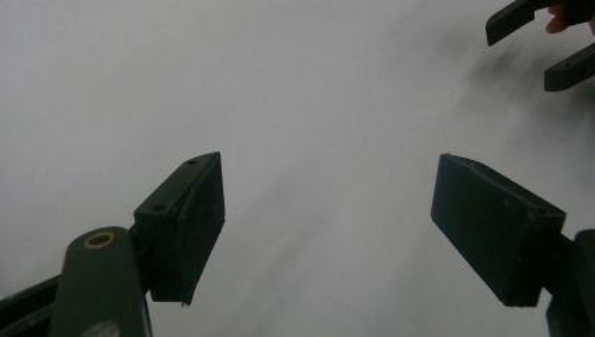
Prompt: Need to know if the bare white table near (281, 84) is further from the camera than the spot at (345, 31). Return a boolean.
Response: false

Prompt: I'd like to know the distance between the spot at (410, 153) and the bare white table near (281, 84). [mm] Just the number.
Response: 113

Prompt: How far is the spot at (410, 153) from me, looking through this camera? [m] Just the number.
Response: 0.226

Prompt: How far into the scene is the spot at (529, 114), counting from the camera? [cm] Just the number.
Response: 26.9

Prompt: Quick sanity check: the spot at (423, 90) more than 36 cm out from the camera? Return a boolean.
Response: false

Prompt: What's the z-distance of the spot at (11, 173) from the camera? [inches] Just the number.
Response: 7.0

